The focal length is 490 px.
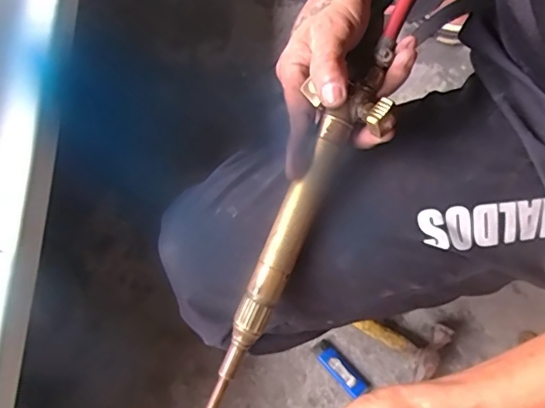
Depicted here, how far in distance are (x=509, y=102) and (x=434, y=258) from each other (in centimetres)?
15.3

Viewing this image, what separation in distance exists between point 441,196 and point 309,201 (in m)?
0.102

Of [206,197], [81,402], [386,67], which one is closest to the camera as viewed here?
[386,67]

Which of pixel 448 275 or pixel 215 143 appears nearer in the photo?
pixel 448 275

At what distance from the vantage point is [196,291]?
41.9 centimetres

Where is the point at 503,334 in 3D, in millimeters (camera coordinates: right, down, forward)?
(291, 165, 634)

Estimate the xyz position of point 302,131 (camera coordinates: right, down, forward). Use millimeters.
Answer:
(22, -55, 375)

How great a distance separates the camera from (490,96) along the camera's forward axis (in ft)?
1.431

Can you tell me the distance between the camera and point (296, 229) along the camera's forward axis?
0.377m

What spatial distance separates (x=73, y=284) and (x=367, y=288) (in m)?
0.437

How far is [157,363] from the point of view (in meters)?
0.633

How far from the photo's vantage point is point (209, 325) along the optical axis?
426mm

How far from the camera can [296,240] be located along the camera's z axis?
1.238ft

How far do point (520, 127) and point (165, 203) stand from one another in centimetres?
49.5

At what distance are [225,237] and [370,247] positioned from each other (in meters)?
0.119

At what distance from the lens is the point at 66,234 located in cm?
68.7

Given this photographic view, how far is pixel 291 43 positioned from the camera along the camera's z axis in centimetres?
38.6

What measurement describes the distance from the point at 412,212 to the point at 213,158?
17.01 inches

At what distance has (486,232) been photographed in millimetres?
388

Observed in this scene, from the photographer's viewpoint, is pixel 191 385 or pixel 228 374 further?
pixel 191 385

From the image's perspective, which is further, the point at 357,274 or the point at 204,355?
the point at 204,355

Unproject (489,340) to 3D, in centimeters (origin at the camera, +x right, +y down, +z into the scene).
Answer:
(27.2, 17.2, 63.1)

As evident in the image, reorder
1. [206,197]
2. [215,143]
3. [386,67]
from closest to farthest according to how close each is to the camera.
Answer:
[386,67], [206,197], [215,143]
